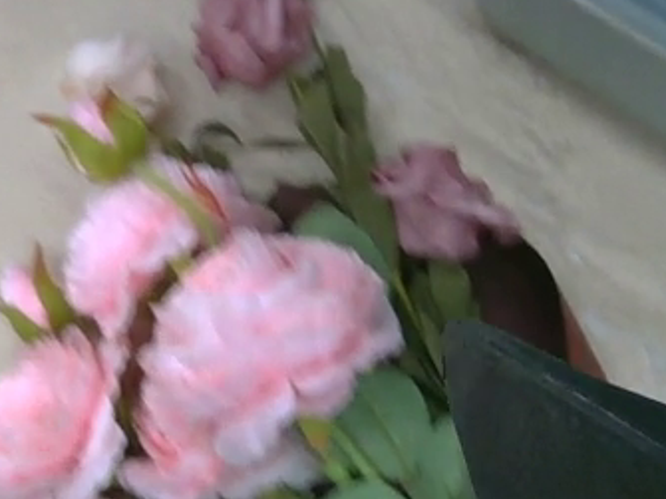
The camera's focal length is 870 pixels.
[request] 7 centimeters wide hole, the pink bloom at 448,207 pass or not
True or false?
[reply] True
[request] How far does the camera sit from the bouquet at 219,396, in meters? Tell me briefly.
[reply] Along the camera's viewing axis, the bouquet at 219,396 is 0.240 meters out.
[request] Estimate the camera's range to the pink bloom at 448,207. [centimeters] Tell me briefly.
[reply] The z-distance from the camera to the pink bloom at 448,207 is 27.4 centimeters.
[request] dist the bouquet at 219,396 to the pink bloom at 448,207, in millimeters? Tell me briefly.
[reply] The estimated distance from the pink bloom at 448,207 to the bouquet at 219,396 is 94 millimeters.
